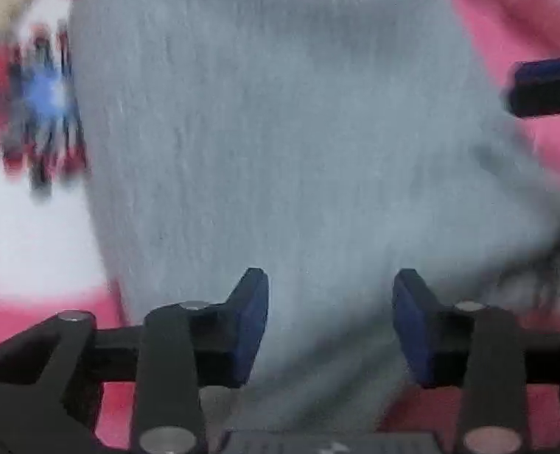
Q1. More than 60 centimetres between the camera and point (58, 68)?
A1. No

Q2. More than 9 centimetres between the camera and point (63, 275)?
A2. Yes

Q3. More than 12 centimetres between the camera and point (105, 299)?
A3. Yes

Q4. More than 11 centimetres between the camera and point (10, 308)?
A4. Yes

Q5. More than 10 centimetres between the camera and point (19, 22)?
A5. Yes

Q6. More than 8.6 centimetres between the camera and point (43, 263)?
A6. Yes

